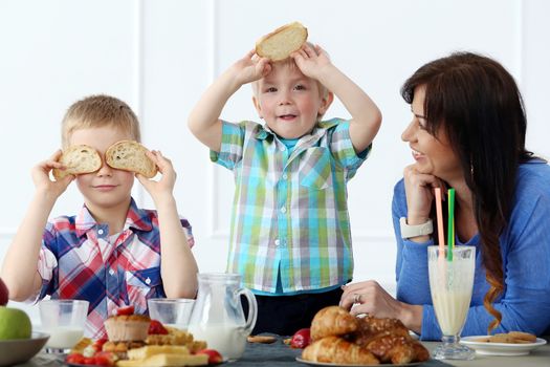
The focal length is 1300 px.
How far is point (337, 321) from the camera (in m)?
2.00
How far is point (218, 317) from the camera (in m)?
2.08
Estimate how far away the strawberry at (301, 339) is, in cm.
221.5
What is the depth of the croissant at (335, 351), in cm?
194.0
